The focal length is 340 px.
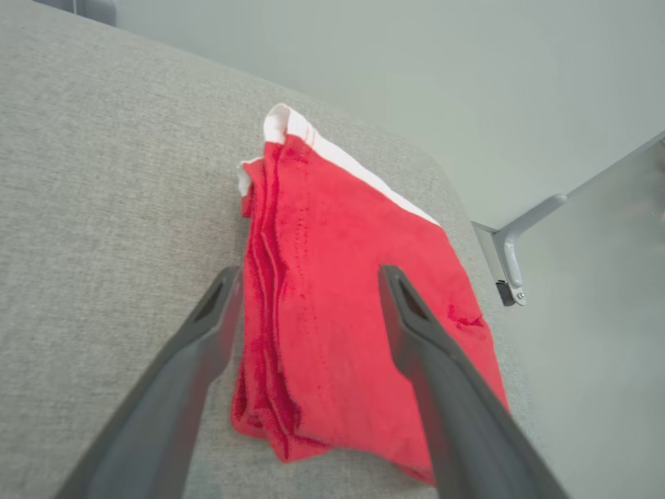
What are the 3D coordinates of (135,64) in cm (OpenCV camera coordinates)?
(-13.8, -13.1, 22.4)

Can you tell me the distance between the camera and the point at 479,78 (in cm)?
59.9

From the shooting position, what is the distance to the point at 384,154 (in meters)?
0.336

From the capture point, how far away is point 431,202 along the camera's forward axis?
0.337m

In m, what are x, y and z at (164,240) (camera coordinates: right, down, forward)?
(-0.086, -0.005, 0.168)

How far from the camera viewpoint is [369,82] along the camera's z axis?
0.590 metres

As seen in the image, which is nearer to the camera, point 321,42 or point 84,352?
point 84,352

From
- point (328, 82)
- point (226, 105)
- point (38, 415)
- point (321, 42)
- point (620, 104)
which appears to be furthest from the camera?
point (620, 104)

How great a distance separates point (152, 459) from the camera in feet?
0.181

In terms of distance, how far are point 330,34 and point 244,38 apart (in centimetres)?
13.3

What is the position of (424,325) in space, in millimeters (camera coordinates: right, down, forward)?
(23, 19, 88)

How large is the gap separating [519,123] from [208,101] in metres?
0.654

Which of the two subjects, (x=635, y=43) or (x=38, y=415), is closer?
(x=38, y=415)

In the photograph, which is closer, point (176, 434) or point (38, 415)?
point (176, 434)

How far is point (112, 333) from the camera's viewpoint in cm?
13.6

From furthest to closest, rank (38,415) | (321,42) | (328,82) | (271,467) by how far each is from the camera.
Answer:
1. (328,82)
2. (321,42)
3. (271,467)
4. (38,415)

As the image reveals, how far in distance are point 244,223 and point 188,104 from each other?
0.102 metres

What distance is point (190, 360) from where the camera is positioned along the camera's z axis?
73 mm

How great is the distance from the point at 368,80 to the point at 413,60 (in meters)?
0.077

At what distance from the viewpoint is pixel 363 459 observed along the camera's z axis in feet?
0.563

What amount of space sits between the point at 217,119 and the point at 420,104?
1.594 feet

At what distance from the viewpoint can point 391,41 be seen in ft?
1.720

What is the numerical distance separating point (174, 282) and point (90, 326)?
40mm
